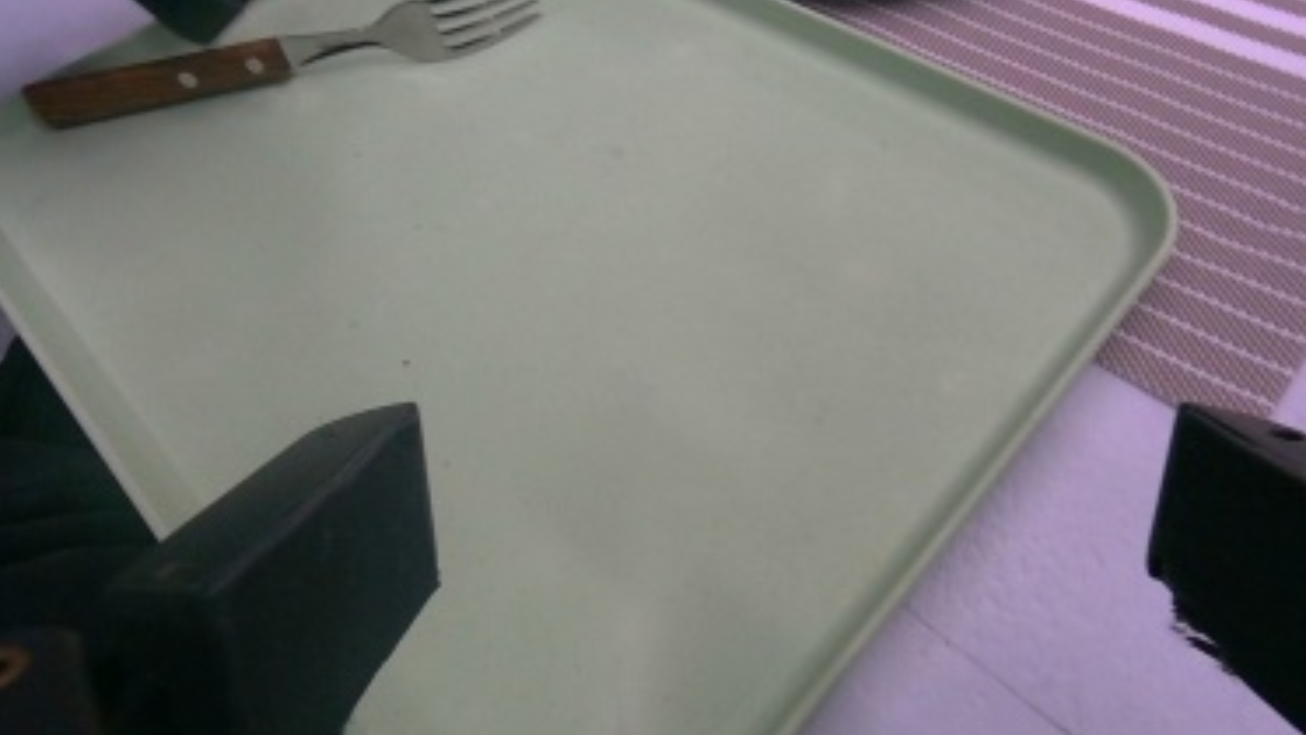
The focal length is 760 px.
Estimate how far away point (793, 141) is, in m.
0.26
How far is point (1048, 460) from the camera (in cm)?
19.5
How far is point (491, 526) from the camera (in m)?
0.19
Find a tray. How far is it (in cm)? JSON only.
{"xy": [681, 404], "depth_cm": 21.0}
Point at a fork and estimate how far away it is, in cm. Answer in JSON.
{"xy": [278, 61], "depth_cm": 30.5}
